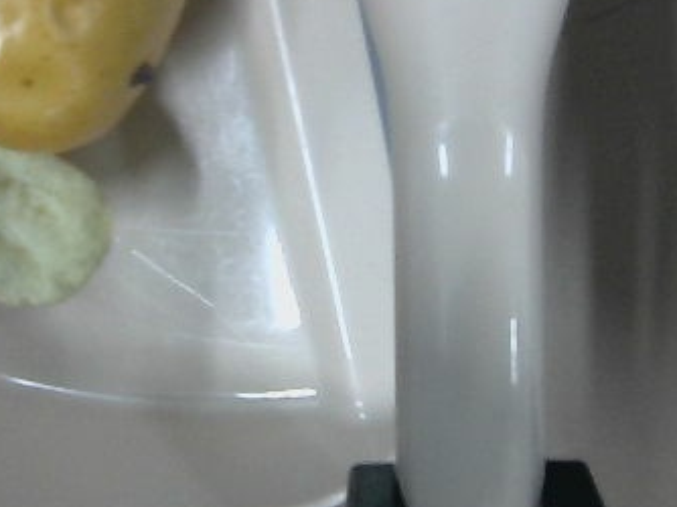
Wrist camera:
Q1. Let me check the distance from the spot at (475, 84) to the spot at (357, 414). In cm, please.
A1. 13 centimetres

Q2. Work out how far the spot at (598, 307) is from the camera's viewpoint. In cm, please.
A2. 23 centimetres

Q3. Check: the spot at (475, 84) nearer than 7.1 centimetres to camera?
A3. no

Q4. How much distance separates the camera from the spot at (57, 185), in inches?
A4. 8 inches

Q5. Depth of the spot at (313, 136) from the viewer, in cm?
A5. 22 centimetres

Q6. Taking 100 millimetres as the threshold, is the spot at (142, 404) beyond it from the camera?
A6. yes

